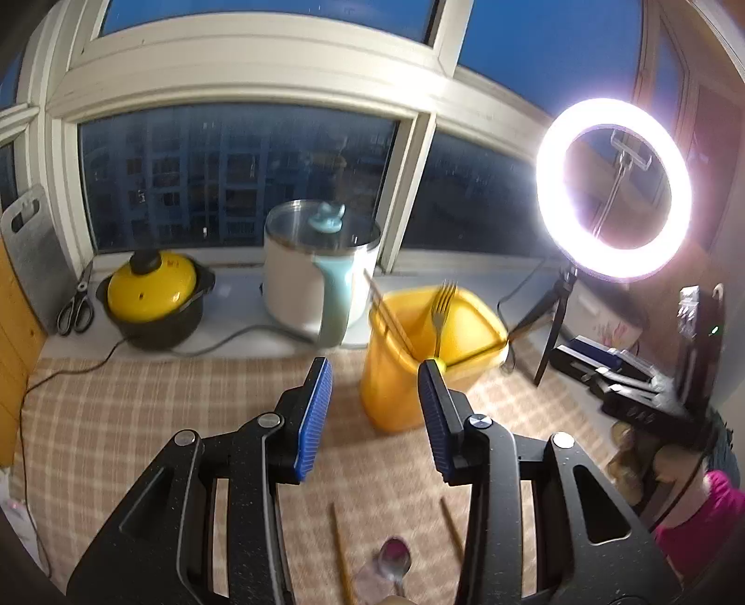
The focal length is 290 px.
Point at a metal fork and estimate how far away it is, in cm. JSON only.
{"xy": [441, 305], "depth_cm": 34.7}
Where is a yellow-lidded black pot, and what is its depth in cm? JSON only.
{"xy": [151, 297], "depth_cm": 28.1}
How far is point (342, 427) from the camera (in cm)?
31.5
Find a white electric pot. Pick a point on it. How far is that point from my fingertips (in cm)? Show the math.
Where the fingertips would meet: pixel (373, 369), depth ≈ 13.1 cm
White electric pot: pixel (319, 248), depth ≈ 33.8 cm
Ahead = object depth - fingertip depth = 33.8 - 13.1 = 20.7 cm
Right of the fingertips ≈ -6.5 cm
Down from the fingertips ≈ -9.0 cm
Straight-line distance = √(ahead² + right² + down²) = √(20.7² + (-6.5)² + (-9.0)²) = 23.5 cm
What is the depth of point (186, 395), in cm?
28.5
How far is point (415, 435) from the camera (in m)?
0.326
